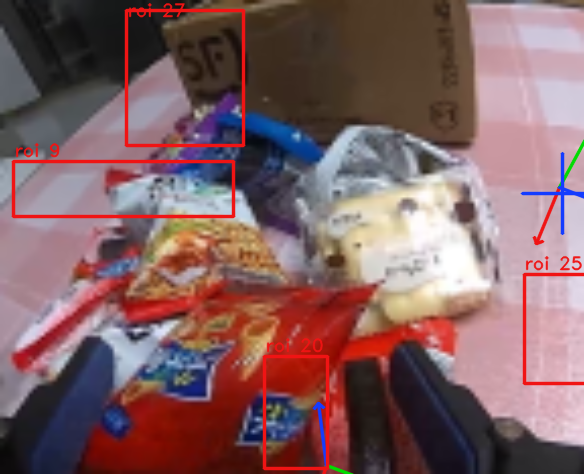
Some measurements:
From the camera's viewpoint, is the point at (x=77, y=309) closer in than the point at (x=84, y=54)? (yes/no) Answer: yes
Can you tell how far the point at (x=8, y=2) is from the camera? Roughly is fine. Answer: about 2.2 m
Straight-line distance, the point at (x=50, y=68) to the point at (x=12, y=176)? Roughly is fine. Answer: about 2.6 m
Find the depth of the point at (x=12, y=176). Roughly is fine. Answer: about 0.9 m
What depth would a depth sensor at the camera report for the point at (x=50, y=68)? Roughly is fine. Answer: about 2.7 m
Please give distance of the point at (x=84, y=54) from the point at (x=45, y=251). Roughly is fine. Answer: about 2.9 m
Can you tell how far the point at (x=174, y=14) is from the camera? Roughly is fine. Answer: about 2.3 m
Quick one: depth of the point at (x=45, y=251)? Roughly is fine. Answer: about 0.3 m
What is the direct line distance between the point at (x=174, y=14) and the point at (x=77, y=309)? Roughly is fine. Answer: about 2.7 m
